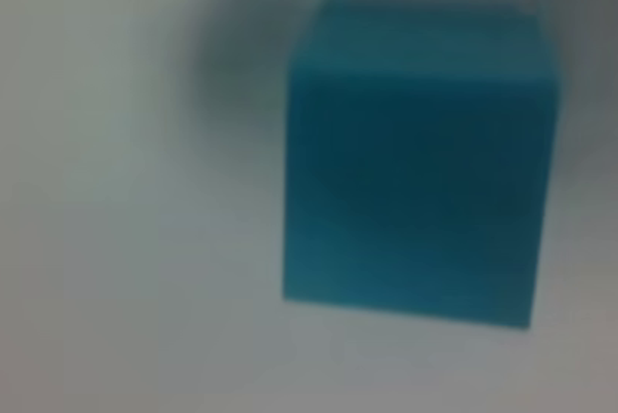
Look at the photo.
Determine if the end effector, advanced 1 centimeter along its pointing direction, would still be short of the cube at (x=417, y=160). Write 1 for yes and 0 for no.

1

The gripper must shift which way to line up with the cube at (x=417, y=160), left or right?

right

